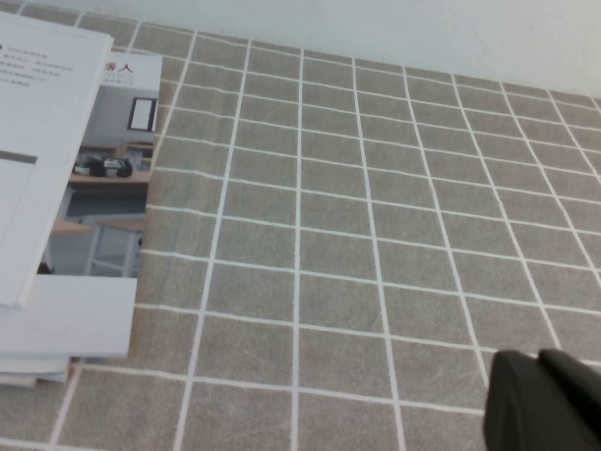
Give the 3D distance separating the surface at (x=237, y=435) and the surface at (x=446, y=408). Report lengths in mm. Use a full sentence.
The actual distance between the surface at (x=237, y=435) and the surface at (x=446, y=408) is close to 105 mm.
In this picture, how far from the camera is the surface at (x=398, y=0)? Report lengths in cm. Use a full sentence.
The surface at (x=398, y=0) lies at roughly 53.4 cm from the camera.
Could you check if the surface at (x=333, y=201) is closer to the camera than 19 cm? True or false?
false
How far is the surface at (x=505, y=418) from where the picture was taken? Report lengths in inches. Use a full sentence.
From where the picture was taken, the surface at (x=505, y=418) is about 4.1 in away.
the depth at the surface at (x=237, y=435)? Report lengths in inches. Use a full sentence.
The surface at (x=237, y=435) appears at a camera distance of 10.1 in.
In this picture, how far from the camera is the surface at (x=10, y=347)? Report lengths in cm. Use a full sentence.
From the viewpoint of this photo, the surface at (x=10, y=347) is 25.6 cm away.
